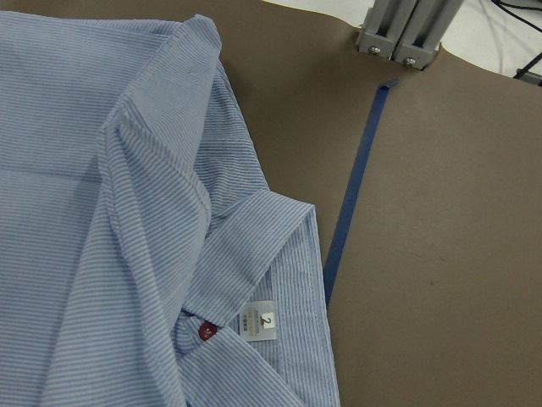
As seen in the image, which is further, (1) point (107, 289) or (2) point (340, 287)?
(2) point (340, 287)

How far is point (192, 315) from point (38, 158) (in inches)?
6.72

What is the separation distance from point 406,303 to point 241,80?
0.226 m

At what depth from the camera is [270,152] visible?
1.051ft

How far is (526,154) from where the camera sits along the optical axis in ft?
1.098

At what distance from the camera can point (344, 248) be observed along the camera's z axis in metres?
0.295

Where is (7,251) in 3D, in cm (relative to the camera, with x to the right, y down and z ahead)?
(-18.7, 3.5, 27.5)

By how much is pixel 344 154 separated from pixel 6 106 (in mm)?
277

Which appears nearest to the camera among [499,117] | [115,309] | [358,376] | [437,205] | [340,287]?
[115,309]

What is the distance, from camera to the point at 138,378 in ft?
0.726

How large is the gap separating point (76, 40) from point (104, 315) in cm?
23.2

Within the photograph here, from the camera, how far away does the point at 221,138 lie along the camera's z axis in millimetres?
320

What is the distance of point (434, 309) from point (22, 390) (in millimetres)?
279

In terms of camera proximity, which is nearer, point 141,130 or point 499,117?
point 141,130

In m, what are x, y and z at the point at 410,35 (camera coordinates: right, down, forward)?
(0.115, -0.139, 0.325)

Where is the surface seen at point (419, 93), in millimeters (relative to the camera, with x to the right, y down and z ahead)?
(132, -97, 350)

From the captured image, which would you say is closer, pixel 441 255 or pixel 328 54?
pixel 441 255

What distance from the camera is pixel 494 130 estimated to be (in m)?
0.342

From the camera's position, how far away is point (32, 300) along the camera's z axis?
10.38 inches

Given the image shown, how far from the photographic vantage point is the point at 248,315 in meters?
0.271

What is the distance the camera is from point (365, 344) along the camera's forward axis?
0.270 metres

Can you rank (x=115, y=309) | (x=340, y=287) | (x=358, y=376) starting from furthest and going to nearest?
(x=340, y=287) → (x=358, y=376) → (x=115, y=309)

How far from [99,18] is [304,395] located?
36.1 centimetres
